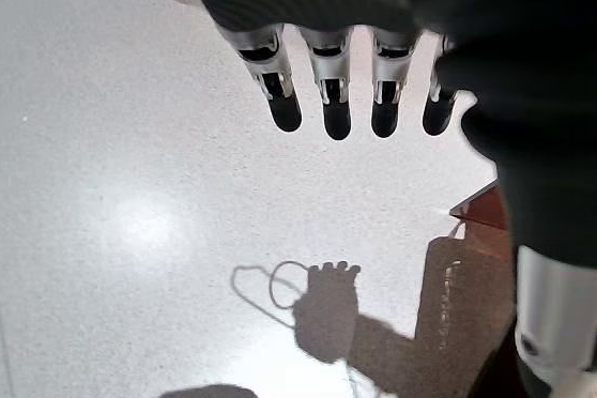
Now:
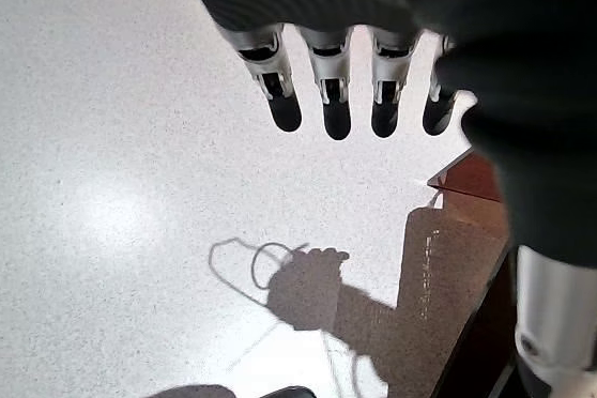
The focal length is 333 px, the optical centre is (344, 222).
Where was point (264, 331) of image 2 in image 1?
[281, 354]
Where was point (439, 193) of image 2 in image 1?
[460, 223]
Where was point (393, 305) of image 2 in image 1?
[410, 336]
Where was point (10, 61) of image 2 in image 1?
[65, 86]
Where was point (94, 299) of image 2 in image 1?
[125, 311]
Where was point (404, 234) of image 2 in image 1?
[424, 264]
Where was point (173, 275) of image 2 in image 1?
[199, 293]
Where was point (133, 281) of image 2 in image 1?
[161, 297]
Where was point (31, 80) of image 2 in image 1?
[84, 104]
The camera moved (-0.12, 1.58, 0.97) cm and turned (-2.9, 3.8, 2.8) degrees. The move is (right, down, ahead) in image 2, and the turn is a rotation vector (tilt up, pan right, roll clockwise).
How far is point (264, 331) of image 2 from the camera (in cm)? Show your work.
Same point in image 1: (281, 354)
Lens distortion: small
Corrected for the turn = (281, 354) rotated by (2.9, -3.8, -2.8) degrees = (265, 340)
Parallax in y = 340 - 331 = 9 px, too small to triangulate
Estimated depth ≈ 48.1 cm
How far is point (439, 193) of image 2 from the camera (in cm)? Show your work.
Same point in image 1: (460, 223)
Lens distortion: small
Corrected for the turn = (460, 223) rotated by (2.9, -3.8, -2.8) degrees = (435, 201)
Parallax in y = 201 - 193 = 8 px, too small to triangulate
Estimated depth ≈ 60.4 cm
